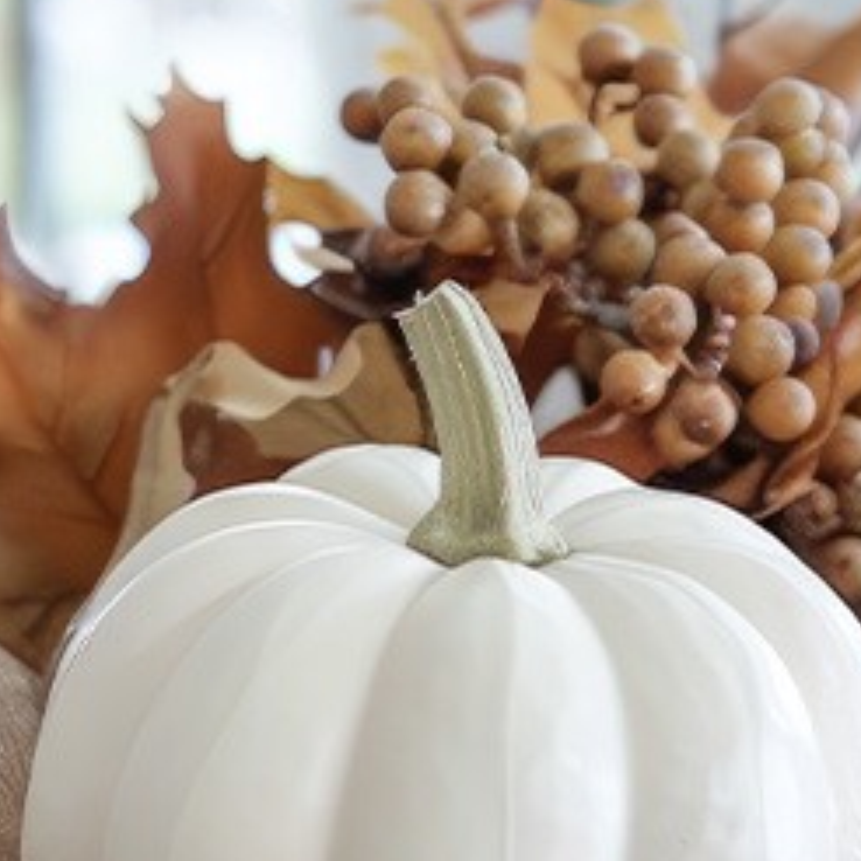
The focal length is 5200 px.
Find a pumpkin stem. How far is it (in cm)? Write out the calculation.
Location: (477, 439)
Opposite edges: (442, 285), (502, 558)
Apparent size = sqrt((502 - 442)^2 + (558 - 285)^2) = 280 px
Real size: about 4.0 cm
Depth = focal length * real size / apparent size = 5200 * 4.0 / 280 = 74.3 cm
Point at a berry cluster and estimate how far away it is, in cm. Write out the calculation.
Location: (638, 229)
Opposite edges: (358, 89), (827, 327)
Apparent size = sqrt((827 - 358)^2 + (327 - 89)^2) = 526 px
Real size: about 8.4 cm
Depth = focal length * real size / apparent size = 5200 * 8.4 / 526 = 83.0 cm
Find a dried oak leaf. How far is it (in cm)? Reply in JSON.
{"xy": [82, 383], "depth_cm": 87.8}
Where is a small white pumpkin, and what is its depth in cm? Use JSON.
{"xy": [470, 747], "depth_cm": 71.5}
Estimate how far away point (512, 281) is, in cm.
83.6
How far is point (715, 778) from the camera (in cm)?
72.0
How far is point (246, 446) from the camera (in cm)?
85.4
